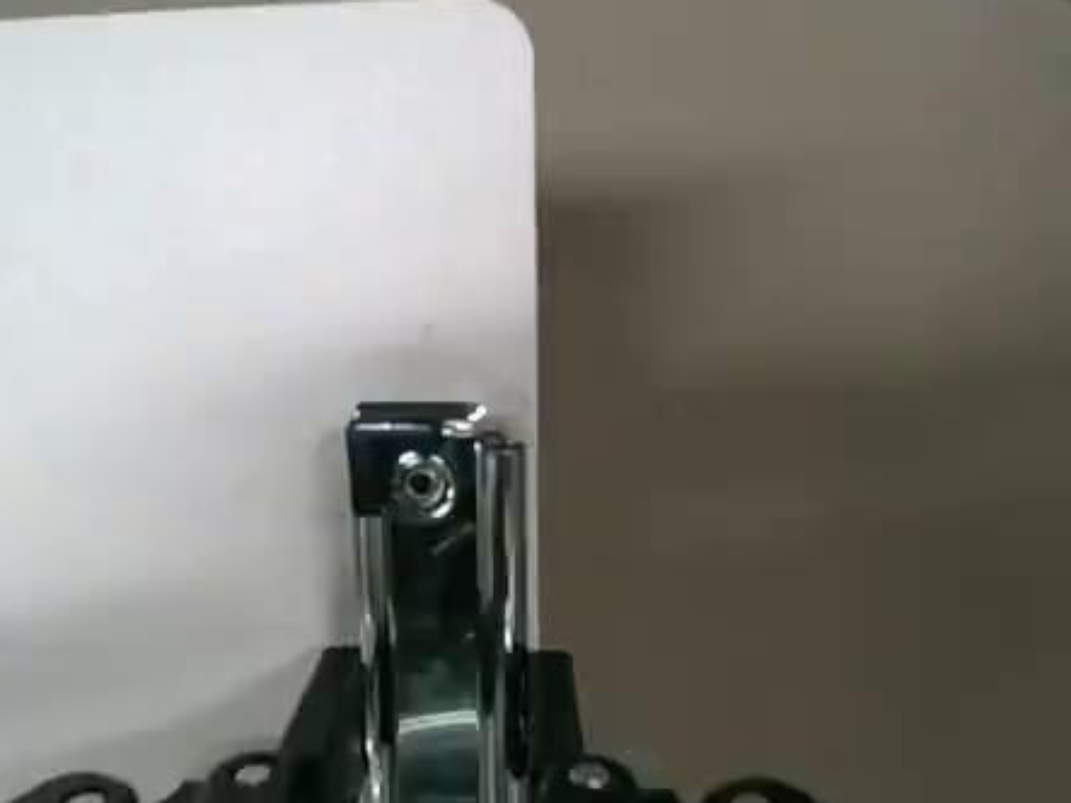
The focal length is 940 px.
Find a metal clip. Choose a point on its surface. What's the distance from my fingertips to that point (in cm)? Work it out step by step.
Where the fingertips would meet: pixel (450, 700), depth ≈ 15.6 cm
Metal clip: pixel (438, 497), depth ≈ 14.1 cm
Forward = object depth - fingertip depth = 14.1 - 15.6 = -1.5 cm
Right of the fingertips ≈ -0.1 cm
Down from the fingertips ≈ -3.5 cm
Total distance = √(forward² + right² + down²) = √((-1.5)² + (-0.1)² + (-3.5)²) = 3.8 cm
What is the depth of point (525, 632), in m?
0.148
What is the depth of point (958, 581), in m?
0.312
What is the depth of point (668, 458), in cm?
30.8
